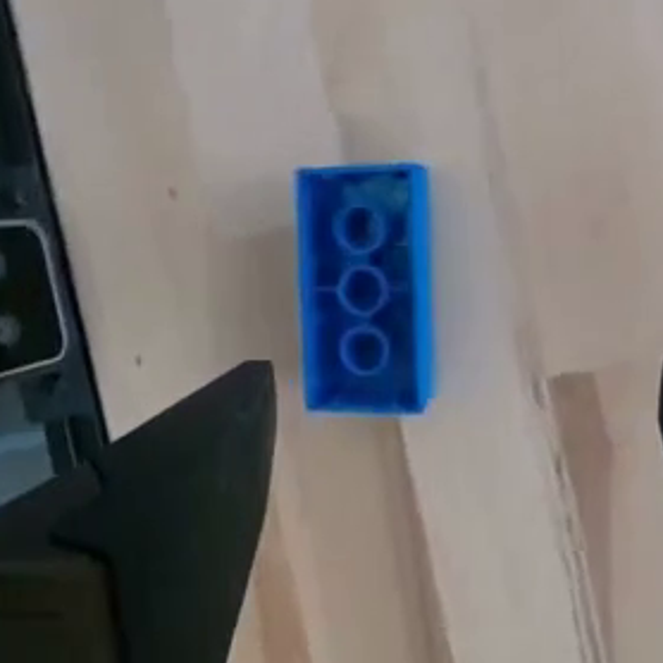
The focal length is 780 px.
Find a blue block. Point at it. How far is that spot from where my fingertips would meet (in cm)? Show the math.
Where the fingertips would meet: pixel (478, 390), depth ≈ 10.9 cm
Blue block: pixel (366, 203), depth ≈ 20.2 cm
Forward = object depth - fingertip depth = 20.2 - 10.9 = 9.3 cm
Right of the fingertips ≈ -2.0 cm
Down from the fingertips ≈ -3.3 cm
Total distance = √(forward² + right² + down²) = √(9.3² + (-2.0)² + (-3.3)²) = 10.1 cm
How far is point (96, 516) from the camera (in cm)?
6.4
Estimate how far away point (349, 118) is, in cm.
22.2
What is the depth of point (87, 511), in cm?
6.5
